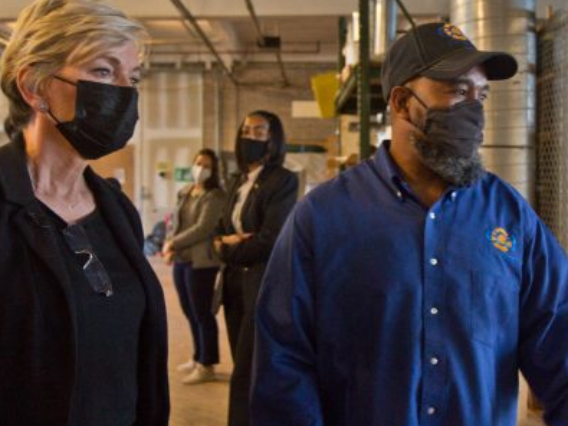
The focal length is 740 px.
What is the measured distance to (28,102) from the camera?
1.53m

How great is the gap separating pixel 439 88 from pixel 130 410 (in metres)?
0.93

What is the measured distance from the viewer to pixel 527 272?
1.51 metres

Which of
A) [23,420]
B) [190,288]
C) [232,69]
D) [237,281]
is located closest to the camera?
[23,420]

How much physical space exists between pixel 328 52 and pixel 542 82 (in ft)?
36.2

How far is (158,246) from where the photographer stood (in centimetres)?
1526

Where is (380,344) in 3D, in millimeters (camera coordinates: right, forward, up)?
(186, 1421, -253)

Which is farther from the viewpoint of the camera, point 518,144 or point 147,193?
point 147,193

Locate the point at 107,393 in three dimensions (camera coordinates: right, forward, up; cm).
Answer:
(-34, 147, -35)

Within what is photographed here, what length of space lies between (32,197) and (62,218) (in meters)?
0.09

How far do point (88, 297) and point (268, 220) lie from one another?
86.8 inches

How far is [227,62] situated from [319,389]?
14261 mm

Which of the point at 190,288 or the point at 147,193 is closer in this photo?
the point at 190,288

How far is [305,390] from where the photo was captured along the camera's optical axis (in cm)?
145

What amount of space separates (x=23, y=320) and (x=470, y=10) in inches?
135

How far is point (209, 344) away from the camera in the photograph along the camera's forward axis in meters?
5.93

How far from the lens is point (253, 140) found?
388 centimetres

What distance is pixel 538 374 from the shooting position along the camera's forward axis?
1.49 meters

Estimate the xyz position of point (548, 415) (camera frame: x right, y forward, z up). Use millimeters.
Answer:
(533, 1458, -408)

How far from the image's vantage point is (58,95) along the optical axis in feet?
4.98

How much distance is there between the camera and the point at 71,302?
4.46 feet

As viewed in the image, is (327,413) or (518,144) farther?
(518,144)

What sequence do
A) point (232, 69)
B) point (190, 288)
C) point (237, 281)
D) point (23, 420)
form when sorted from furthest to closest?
point (232, 69) > point (190, 288) > point (237, 281) > point (23, 420)
